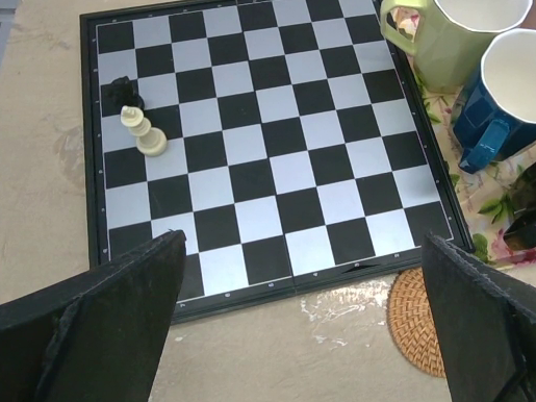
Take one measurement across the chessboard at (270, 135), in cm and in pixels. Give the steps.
Actual size ≈ 31.4 cm
Opposite edges: (86, 178), (421, 101)
Size in pixels = √((421 − 86)² + (178 − 101)²) = 344 px
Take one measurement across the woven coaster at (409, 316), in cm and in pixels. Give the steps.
Actual size ≈ 7.7 cm
Opposite edges: (399, 275), (421, 369)
Size in pixels = √((421 − 399)² + (369 − 275)²) = 97 px
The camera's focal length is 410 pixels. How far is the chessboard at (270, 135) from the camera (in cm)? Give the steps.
Depth = focal length × actual size ÷ size in pixels = 410 × 31.4 ÷ 344 = 37.4 cm
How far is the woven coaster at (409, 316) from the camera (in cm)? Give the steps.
Depth = focal length × actual size ÷ size in pixels = 410 × 7.7 ÷ 97 = 32.5 cm
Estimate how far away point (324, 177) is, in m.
0.36
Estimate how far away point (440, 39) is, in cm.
34.4
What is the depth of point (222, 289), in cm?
32.5
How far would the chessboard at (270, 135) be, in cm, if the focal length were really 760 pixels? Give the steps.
Depth = focal length × actual size ÷ size in pixels = 760 × 31.4 ÷ 344 = 69.4 cm
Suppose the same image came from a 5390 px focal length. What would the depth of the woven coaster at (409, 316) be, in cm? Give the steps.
Depth = focal length × actual size ÷ size in pixels = 5390 × 7.7 ÷ 97 = 427.9 cm
